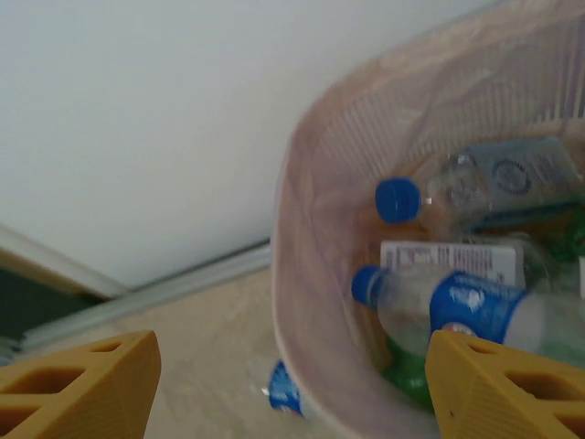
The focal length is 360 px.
In inches, what are the coordinates of the bottle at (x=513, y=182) in a camera-aligned frame (x forward, y right, z up) whose origin is the gripper's fingertip point?
=> (6.2, 6.2, 2.3)
